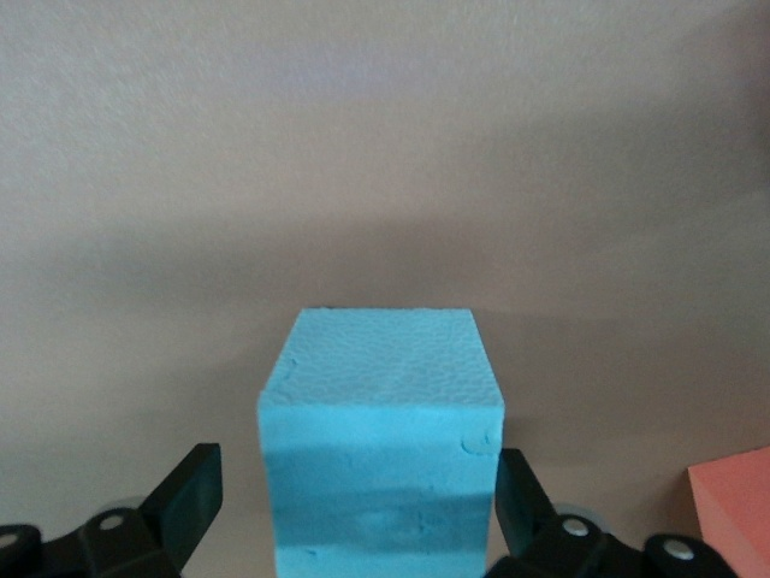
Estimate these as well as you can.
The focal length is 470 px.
From the camera's view, does the blue block at 380,410 sit to the right or to the left of the orange block at 730,487?
(1) left (2) right
1
If a person carried the orange block at 730,487 to the blue block at 380,410, would they be moving it farther from the camera or closer to the camera?
(1) closer (2) farther
1
